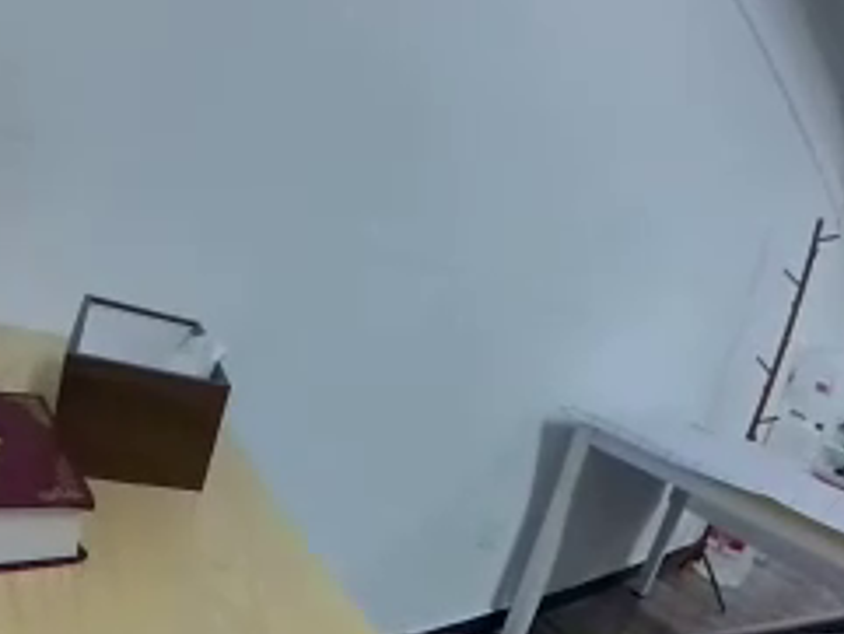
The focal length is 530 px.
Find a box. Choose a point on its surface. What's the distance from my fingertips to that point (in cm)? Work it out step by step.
Where the fingertips would meet: pixel (455, 627), depth ≈ 11.0 cm
Box: pixel (141, 397), depth ≈ 36.5 cm
Ahead = object depth − fingertip depth = 36.5 − 11.0 = 25.5 cm
Right of the fingertips ≈ -21.3 cm
Down from the fingertips ≈ -4.4 cm
Total distance = √(ahead² + right² + down²) = √(25.5² + (-21.3)² + (-4.4)²) = 33.5 cm
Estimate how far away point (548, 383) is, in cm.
124.8
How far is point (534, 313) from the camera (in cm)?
114.2
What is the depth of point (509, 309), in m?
1.091
